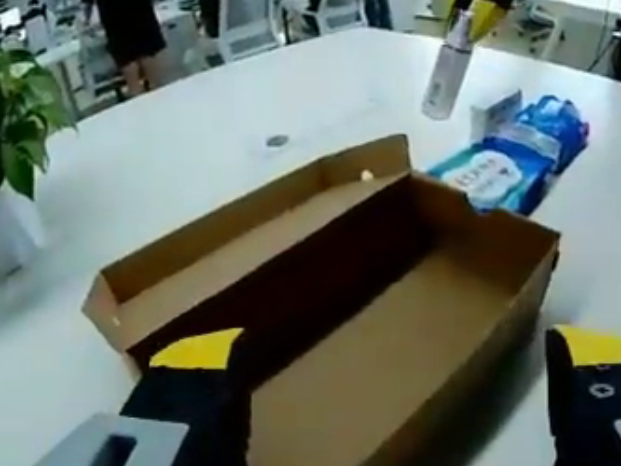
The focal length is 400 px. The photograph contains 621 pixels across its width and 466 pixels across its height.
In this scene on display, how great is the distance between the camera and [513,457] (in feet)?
0.725

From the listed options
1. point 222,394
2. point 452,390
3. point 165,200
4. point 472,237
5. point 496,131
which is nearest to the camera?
point 222,394

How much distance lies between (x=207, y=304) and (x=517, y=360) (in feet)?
0.794

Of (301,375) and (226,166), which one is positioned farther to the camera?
(226,166)

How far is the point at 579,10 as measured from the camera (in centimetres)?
158.1

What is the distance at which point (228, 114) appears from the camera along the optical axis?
30.21 inches

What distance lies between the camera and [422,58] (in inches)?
35.28

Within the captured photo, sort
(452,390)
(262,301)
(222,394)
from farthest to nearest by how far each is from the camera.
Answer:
1. (262,301)
2. (452,390)
3. (222,394)

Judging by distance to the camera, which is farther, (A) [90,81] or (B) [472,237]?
(A) [90,81]

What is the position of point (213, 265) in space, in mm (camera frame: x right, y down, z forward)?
(-97, 34, 384)

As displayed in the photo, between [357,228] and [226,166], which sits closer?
[357,228]

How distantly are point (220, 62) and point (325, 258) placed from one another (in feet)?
8.433

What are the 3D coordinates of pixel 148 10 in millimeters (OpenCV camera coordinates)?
(-1234, -1452, 2288)

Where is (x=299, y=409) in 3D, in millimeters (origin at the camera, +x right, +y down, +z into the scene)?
(-15, 138, 289)

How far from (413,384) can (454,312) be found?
0.268 feet

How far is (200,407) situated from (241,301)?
0.689 ft

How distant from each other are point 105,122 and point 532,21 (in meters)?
4.541

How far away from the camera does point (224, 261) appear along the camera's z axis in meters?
0.379

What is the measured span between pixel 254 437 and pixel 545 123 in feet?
1.633

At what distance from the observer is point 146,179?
0.610 metres

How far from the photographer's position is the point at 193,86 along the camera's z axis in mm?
967

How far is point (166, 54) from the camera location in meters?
2.669

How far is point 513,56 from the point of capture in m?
0.845
